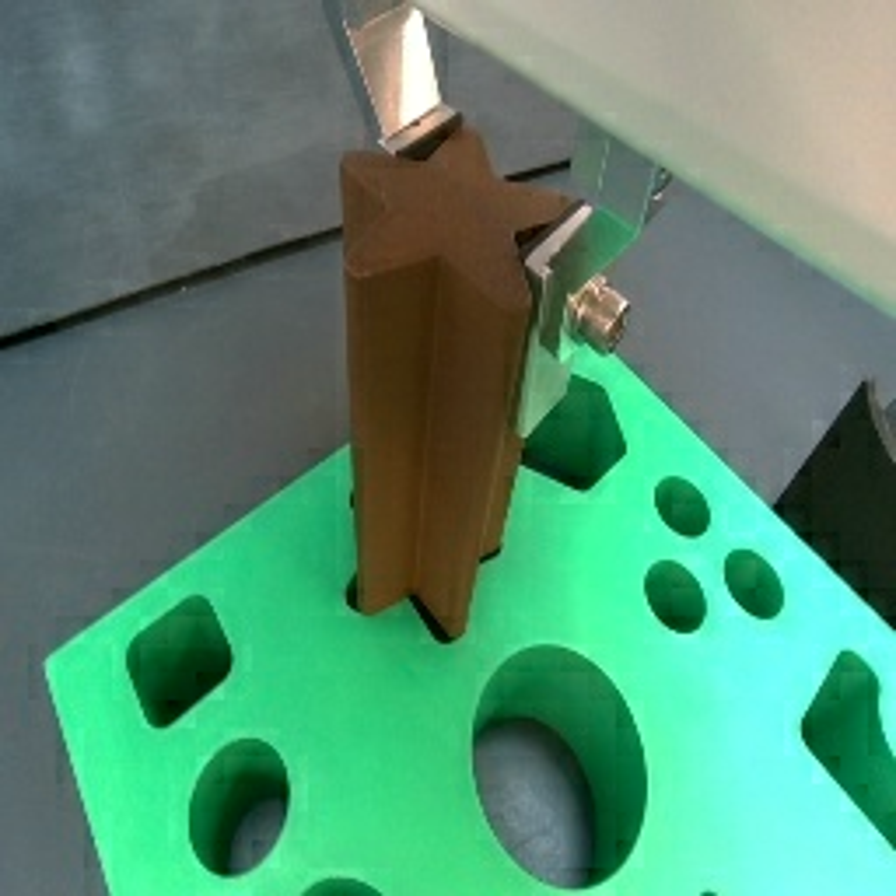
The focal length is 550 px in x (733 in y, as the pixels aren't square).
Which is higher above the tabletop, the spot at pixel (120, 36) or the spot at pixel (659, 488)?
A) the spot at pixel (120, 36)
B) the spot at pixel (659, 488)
A) the spot at pixel (120, 36)
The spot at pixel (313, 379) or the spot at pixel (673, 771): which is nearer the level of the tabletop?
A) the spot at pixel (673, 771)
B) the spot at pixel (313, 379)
B) the spot at pixel (313, 379)
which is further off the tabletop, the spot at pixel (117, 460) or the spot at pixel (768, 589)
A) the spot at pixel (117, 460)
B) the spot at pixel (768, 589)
B) the spot at pixel (768, 589)
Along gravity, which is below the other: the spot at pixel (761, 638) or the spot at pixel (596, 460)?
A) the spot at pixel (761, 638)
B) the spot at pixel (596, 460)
B) the spot at pixel (596, 460)
